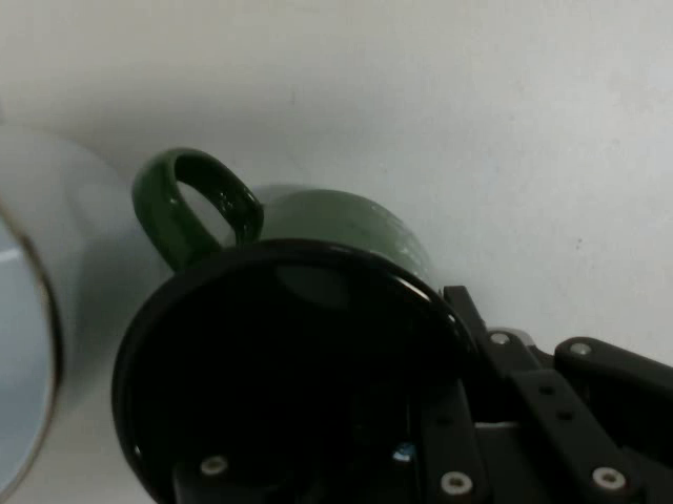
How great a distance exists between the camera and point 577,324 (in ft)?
0.81

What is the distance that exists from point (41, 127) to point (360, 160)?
11.3 centimetres

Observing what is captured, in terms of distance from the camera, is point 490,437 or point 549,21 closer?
point 490,437

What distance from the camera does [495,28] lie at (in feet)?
0.74

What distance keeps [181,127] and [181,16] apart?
38 millimetres

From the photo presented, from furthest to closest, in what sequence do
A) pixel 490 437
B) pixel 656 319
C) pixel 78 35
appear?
pixel 656 319 > pixel 78 35 > pixel 490 437

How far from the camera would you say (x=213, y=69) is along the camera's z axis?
0.736 ft

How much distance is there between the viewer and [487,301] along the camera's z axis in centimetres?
24.4

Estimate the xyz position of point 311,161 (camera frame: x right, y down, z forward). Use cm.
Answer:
(-0.9, -3.3, 23.2)

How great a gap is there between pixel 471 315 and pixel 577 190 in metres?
0.09

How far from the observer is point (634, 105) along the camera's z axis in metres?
0.23

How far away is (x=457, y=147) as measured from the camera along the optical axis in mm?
232

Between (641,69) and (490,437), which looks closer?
(490,437)

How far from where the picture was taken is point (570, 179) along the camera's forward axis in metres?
0.23

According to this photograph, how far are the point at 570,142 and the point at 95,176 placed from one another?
170 mm

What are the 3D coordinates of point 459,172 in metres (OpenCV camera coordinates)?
(0.045, -0.029, 0.234)

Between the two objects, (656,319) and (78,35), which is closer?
(78,35)

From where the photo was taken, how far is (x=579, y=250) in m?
0.24

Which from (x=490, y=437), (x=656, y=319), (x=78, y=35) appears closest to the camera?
(x=490, y=437)

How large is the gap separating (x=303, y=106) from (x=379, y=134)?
29 millimetres

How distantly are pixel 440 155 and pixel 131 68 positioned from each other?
0.11m

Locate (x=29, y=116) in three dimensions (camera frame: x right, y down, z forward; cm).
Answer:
(-10.8, -4.8, 22.6)

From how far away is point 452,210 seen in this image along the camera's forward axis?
0.777 feet
